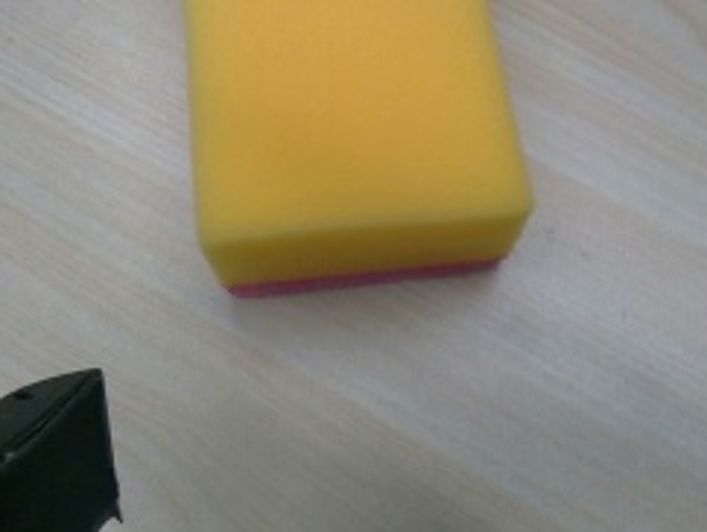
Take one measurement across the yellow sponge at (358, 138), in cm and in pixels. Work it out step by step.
True span: about 6.7 cm
Endpoints: (195, 149), (516, 129)
Span in pixels = sqrt((516 - 195)^2 + (149 - 129)^2) = 322 px
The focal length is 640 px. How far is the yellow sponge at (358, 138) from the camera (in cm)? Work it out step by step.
Distance from the camera = focal length * true span / span in pixels = 640 * 6.7 / 322 = 13.3 cm
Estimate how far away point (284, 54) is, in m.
0.14
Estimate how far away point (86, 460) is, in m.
0.08
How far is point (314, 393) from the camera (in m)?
0.15
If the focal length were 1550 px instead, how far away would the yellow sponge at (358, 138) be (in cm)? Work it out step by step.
Distance from the camera = focal length * true span / span in pixels = 1550 * 6.7 / 322 = 32.3 cm
